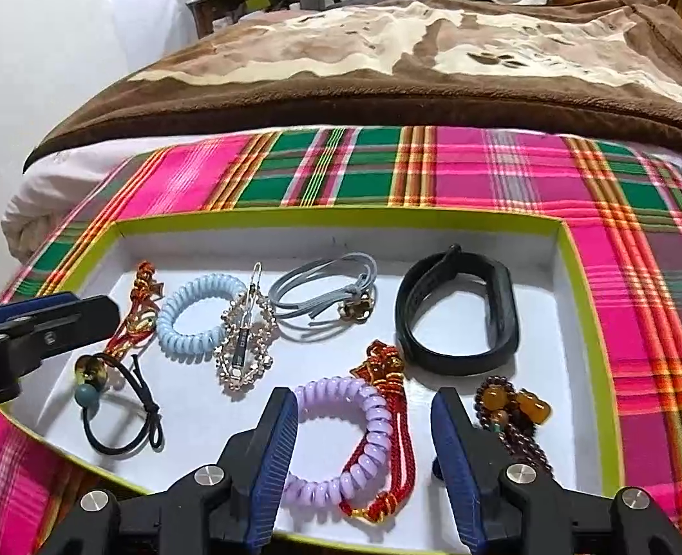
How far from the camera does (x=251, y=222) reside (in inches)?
8.57

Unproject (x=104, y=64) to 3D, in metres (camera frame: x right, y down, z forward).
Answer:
(-1.098, -0.989, 1.394)

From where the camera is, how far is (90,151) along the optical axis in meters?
0.541

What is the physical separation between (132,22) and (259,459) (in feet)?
7.245

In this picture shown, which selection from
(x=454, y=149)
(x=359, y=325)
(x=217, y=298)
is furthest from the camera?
(x=454, y=149)

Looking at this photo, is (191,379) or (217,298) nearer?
(191,379)

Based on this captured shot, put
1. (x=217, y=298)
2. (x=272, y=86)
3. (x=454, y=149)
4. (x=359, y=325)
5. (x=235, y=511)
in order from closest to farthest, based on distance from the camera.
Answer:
1. (x=235, y=511)
2. (x=359, y=325)
3. (x=217, y=298)
4. (x=454, y=149)
5. (x=272, y=86)

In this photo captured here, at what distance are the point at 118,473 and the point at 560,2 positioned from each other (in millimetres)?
2621

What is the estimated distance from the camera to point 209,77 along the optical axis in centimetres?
72.2

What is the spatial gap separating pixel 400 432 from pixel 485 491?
0.244 feet

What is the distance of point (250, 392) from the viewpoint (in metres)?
0.168

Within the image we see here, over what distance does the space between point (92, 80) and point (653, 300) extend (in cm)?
196.0

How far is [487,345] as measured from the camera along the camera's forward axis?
16.7 cm

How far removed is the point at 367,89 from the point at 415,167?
0.745 ft

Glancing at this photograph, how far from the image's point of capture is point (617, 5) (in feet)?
3.441

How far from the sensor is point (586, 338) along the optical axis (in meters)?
0.135

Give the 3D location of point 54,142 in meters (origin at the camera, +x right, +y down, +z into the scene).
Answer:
(-0.556, -0.268, 0.589)

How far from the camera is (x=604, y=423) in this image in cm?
10.6

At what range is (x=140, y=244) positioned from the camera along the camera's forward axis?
0.245 m

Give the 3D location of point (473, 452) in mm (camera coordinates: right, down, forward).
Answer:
(30, 40, 81)

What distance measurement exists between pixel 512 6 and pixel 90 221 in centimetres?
179.1

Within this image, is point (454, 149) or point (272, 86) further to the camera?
point (272, 86)

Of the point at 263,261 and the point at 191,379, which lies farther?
the point at 263,261
